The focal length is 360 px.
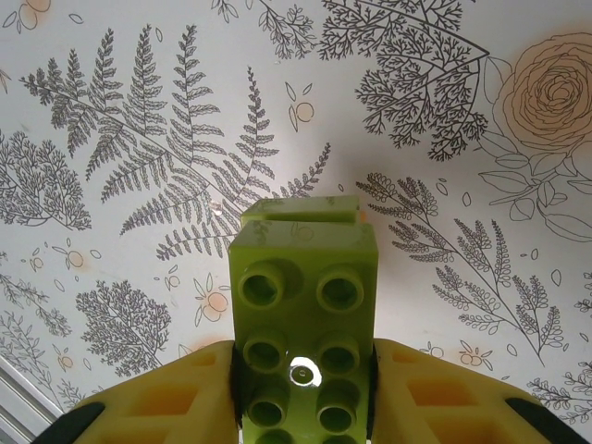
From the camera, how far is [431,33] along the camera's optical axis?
126 millimetres

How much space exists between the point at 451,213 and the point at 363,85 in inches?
2.39

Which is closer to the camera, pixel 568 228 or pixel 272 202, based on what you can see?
pixel 272 202

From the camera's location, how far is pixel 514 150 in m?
0.13

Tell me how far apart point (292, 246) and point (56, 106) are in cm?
15.5

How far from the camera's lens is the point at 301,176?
15.1 cm

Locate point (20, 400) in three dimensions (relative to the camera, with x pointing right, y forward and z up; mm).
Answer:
(-183, 236, -118)

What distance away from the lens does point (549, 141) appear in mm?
128

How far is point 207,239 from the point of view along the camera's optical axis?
17.0cm

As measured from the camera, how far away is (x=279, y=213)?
96 millimetres

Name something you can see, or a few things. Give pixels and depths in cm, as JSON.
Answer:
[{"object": "lime-green brick", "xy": [305, 296], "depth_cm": 7.8}]

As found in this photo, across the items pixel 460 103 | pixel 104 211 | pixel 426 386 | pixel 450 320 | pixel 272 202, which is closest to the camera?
pixel 426 386

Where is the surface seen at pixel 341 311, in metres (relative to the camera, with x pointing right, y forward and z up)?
(0.009, 0.075, -0.019)

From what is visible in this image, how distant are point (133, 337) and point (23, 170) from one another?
0.339 ft

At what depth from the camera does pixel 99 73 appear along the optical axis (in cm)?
15.7

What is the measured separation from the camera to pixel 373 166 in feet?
0.47

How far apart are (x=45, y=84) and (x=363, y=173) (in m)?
0.15

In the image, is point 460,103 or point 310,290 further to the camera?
point 460,103
